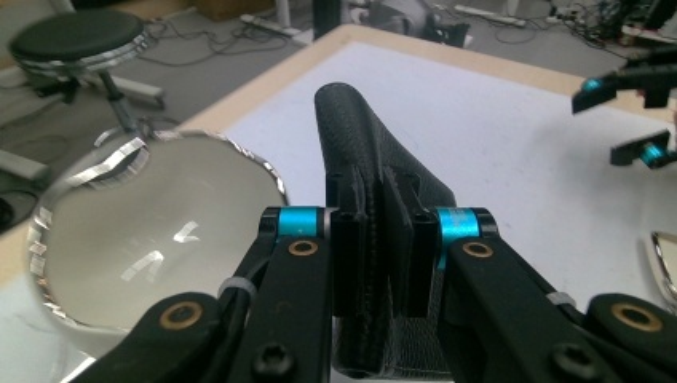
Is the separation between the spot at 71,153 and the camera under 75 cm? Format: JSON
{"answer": false}
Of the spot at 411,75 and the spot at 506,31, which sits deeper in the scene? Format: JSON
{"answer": "spot at 506,31"}
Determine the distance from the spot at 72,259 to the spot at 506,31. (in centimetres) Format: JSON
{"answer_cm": 252.7}
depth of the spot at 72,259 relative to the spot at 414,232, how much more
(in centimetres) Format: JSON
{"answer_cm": 8.6}
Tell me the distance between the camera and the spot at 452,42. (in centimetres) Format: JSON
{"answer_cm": 179.6}
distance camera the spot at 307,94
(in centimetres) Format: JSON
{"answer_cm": 45.4}
